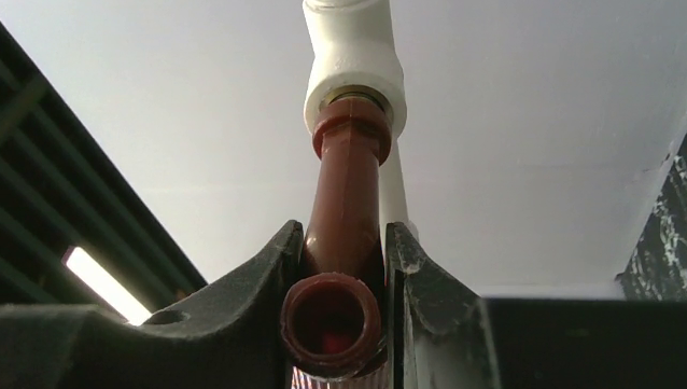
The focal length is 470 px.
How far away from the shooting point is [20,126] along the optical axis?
189.6 cm

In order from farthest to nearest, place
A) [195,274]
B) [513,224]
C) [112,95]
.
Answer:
[195,274] → [513,224] → [112,95]

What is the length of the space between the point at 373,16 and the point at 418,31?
1.554 ft

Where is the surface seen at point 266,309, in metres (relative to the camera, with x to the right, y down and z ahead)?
(-0.013, 0.019, 0.080)

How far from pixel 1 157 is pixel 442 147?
1.814 meters

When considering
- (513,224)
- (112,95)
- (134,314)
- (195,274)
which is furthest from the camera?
(195,274)

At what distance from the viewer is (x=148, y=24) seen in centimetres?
64.8

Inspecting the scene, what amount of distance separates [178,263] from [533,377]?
3.235 m

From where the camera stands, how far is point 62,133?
211.1 centimetres

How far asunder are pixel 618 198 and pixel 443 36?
0.447 metres

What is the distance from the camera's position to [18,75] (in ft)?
6.254

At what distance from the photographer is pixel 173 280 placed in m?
3.072

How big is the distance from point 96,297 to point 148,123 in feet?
6.234

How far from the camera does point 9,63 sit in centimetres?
186.4

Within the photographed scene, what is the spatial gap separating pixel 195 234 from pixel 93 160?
157.3 cm

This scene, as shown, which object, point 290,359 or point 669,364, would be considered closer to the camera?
point 669,364

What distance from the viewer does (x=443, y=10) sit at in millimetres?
583

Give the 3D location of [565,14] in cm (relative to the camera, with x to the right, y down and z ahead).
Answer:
(27.9, -22.5, 55.9)

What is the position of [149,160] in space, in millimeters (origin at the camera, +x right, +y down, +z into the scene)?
(-354, -64, 872)

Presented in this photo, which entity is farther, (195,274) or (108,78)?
(195,274)

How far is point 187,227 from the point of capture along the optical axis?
3.371 ft

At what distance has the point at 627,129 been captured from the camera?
67.1 cm

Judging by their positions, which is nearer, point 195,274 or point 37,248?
point 37,248
